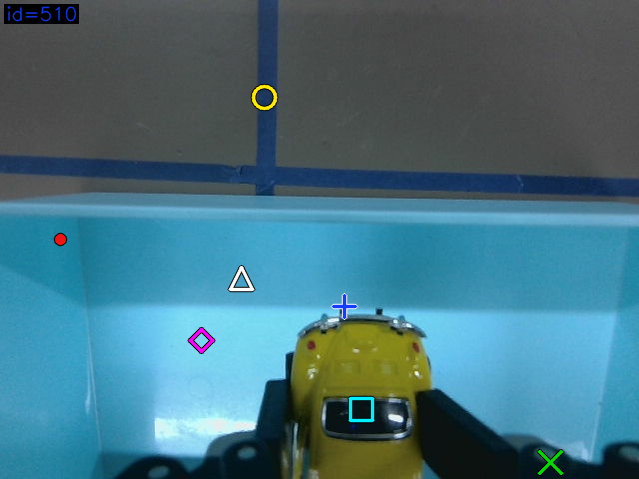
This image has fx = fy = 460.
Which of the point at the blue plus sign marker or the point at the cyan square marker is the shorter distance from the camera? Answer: the point at the cyan square marker
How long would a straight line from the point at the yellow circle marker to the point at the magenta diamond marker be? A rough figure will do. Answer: 135 millimeters
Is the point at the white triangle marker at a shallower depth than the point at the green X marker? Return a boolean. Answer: false
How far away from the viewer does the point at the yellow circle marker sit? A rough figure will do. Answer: 231 millimeters
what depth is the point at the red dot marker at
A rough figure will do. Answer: 234 millimeters
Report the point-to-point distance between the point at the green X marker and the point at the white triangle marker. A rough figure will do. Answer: 177 millimeters
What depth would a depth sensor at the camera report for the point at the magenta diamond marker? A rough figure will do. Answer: 257 millimeters
